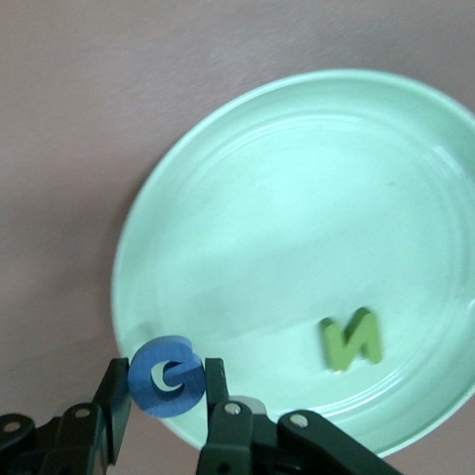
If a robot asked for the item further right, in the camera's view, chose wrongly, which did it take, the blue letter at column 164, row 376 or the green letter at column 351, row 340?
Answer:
the blue letter
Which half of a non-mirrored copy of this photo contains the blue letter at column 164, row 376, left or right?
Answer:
left
